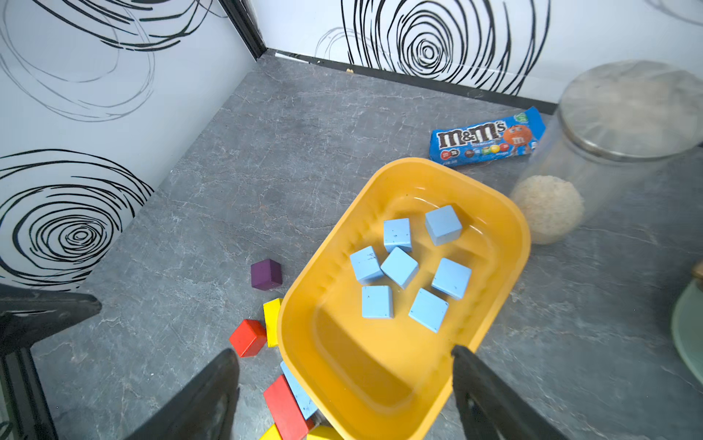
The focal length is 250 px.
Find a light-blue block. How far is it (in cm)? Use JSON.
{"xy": [428, 310], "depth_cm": 24.4}
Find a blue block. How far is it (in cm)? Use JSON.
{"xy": [452, 275], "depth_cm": 24.9}
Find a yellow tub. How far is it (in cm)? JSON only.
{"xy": [372, 369], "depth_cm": 26.6}
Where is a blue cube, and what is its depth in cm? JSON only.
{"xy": [396, 228], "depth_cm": 28.6}
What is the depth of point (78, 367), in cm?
38.9
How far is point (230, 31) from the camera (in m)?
0.563
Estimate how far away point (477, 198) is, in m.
0.254
